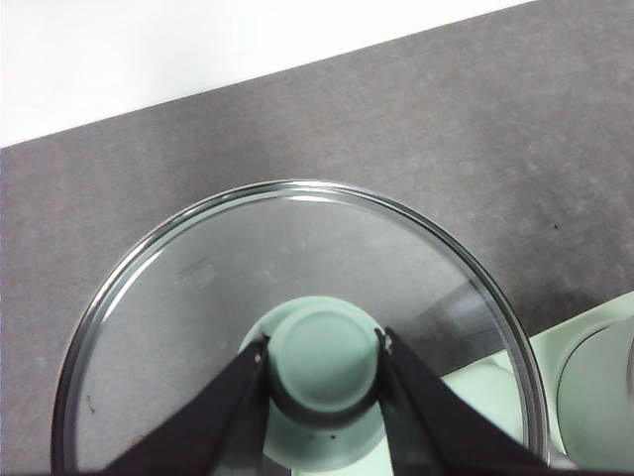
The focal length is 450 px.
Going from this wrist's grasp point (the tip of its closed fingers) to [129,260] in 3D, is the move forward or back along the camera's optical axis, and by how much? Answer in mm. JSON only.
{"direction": "forward", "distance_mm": 35}

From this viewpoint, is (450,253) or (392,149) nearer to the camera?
(450,253)

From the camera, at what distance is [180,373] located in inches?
14.84

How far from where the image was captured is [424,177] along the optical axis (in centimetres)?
47.2

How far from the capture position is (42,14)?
1.170 feet

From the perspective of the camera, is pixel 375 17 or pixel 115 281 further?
pixel 375 17

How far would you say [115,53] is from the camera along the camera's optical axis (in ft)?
1.366

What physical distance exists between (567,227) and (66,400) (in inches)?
17.97

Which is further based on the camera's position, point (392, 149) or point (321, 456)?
point (392, 149)

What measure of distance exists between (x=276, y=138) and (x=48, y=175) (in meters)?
0.229

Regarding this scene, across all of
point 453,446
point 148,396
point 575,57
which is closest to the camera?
point 453,446

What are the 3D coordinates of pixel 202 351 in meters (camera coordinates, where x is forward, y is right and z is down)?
(0.389, -0.105, 0.097)

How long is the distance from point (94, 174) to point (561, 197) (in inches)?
18.72

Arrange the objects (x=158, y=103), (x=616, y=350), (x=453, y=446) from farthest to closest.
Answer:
(x=158, y=103) → (x=616, y=350) → (x=453, y=446)

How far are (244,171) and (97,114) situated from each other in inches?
6.52

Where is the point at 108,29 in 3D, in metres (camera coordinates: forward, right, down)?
(0.393, -0.188, -0.182)

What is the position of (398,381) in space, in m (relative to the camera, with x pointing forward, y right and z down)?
(0.093, 0.015, 0.029)

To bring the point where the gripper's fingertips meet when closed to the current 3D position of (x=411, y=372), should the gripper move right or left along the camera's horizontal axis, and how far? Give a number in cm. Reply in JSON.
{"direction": "right", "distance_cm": 1.7}

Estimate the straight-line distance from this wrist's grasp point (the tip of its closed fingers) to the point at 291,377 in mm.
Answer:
21

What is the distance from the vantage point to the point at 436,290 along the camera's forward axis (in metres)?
0.397

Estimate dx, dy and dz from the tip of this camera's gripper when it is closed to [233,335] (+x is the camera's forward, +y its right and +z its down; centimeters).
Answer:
(27.1, -8.1, 5.6)

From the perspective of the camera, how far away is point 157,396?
368 millimetres

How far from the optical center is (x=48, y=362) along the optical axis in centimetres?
37.5

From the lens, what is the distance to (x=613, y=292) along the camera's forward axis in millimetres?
430

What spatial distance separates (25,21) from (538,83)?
20.48 inches

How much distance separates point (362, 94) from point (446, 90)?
9.8cm

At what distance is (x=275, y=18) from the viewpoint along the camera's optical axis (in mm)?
458
